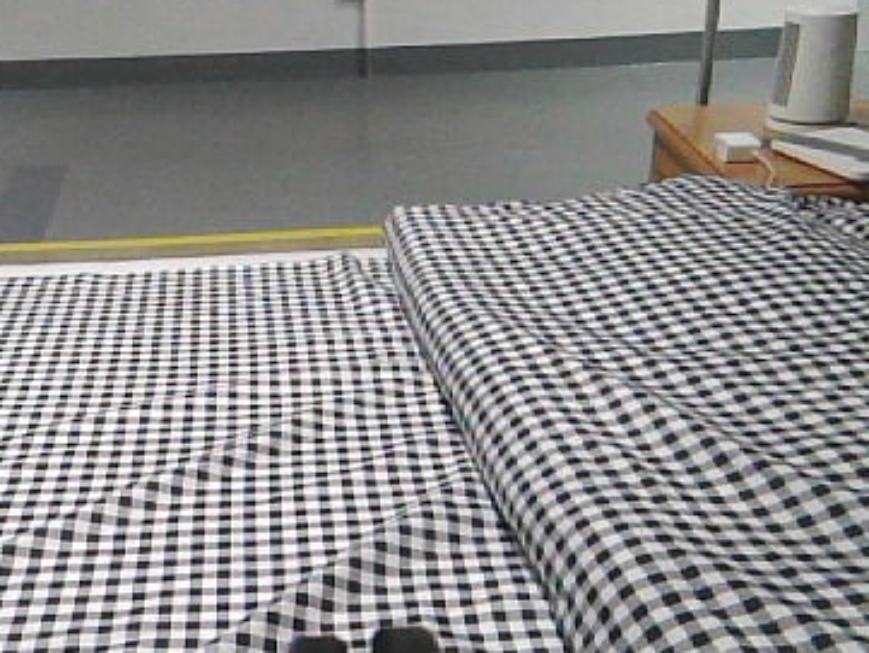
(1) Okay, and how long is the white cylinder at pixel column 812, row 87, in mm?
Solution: Best guess, 179 millimeters.
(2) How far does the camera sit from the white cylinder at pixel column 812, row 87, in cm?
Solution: Approximately 191.2 centimeters.
